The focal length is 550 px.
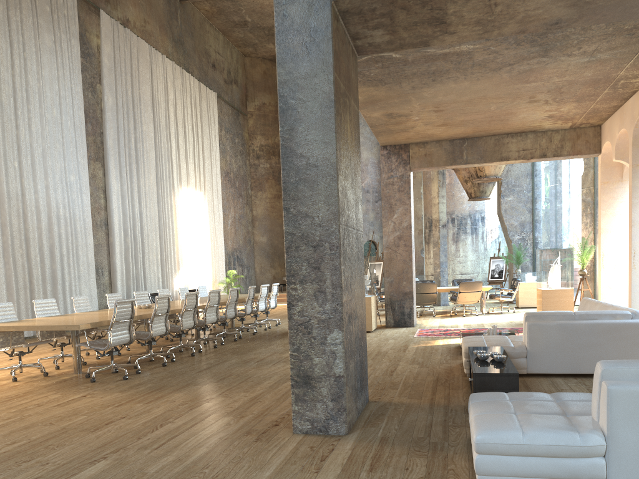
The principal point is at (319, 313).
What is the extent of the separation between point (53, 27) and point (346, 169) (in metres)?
12.4

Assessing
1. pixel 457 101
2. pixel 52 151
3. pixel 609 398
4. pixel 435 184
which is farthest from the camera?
pixel 435 184

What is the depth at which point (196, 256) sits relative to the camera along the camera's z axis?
66.8ft

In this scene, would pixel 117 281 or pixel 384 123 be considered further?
pixel 117 281

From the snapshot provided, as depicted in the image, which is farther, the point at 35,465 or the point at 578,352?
the point at 578,352

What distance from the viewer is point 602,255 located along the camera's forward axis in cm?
1078

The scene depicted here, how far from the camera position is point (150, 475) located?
3.58m

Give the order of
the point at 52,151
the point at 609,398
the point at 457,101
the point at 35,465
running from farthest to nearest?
1. the point at 52,151
2. the point at 457,101
3. the point at 35,465
4. the point at 609,398

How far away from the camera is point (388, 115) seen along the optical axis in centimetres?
927

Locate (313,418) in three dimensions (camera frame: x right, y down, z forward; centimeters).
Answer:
(-5, 83, 433)

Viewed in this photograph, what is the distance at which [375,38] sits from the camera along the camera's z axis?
471 cm

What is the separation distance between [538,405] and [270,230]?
79.6ft

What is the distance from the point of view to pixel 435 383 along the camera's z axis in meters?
6.04

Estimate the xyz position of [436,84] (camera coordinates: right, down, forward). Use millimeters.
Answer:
(1658, -3249, 7773)

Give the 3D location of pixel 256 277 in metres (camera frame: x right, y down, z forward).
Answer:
(-3.11, -1.79, 26.90)

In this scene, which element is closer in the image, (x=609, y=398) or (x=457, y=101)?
(x=609, y=398)

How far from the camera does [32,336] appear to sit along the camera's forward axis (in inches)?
496

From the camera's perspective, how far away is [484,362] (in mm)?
5154

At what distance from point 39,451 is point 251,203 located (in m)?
23.3

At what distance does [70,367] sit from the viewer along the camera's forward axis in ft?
26.9

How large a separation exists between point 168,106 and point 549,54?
14721mm

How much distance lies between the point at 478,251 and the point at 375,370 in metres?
18.8

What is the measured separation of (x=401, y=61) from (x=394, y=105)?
184 centimetres
